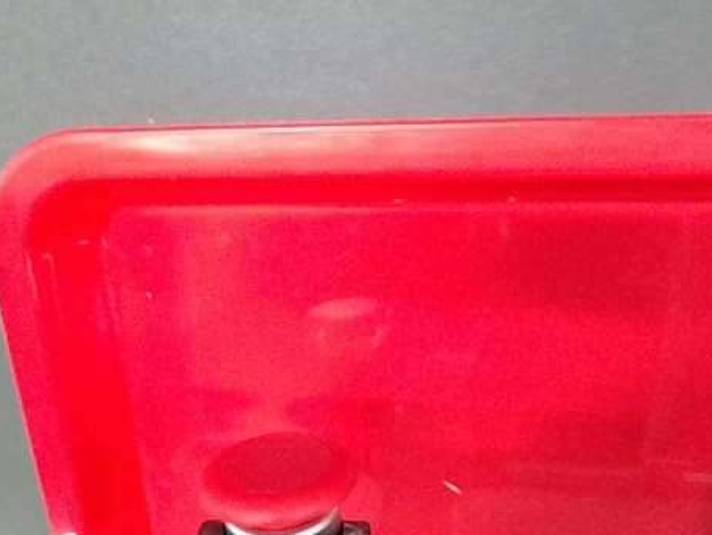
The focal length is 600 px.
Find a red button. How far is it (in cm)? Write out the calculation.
Position in the image: (279, 479)
Edge pixels: (202, 485), (351, 479)
Span in the image = √((351 - 202)² + (485 - 479)²) = 149 px
Real span ≈ 3.6 cm
Distance from the camera = focal length · real span / span in the image = 600 · 3.6 / 149 = 14.5 cm
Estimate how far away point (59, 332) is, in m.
0.200
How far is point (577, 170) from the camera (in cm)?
15.0
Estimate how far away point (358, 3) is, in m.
0.166
